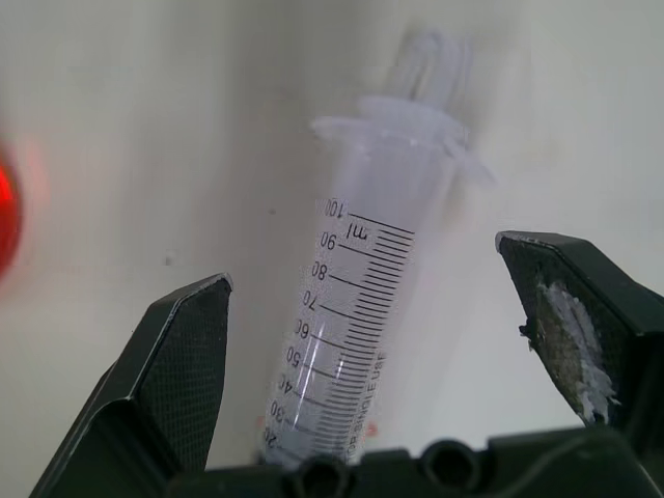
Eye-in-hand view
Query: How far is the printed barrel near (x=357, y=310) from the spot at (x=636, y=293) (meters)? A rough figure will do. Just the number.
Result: 0.06
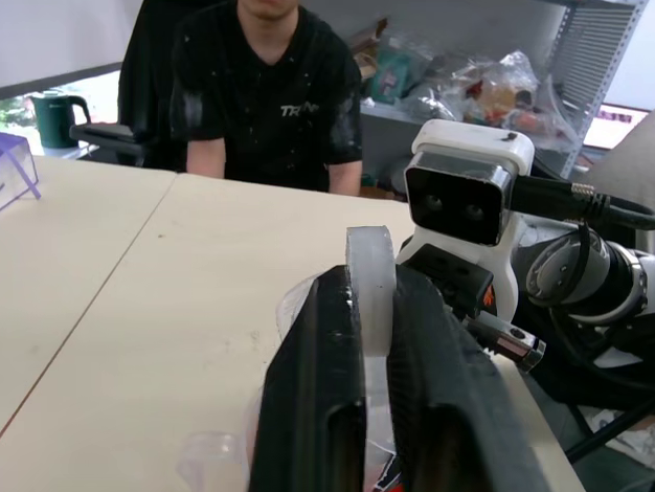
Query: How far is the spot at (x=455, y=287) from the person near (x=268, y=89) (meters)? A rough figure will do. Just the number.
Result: 0.78
